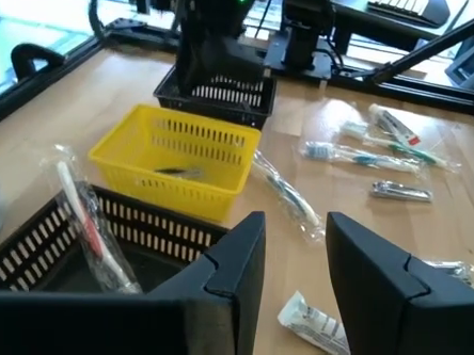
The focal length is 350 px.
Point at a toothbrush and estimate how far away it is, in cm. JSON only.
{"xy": [327, 151], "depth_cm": 47.2}
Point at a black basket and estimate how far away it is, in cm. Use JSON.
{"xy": [241, 98], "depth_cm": 52.8}
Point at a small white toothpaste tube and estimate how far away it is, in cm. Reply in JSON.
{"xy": [303, 319], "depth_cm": 27.5}
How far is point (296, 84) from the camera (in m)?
0.644
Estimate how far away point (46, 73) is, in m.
0.521
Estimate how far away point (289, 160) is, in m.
0.462
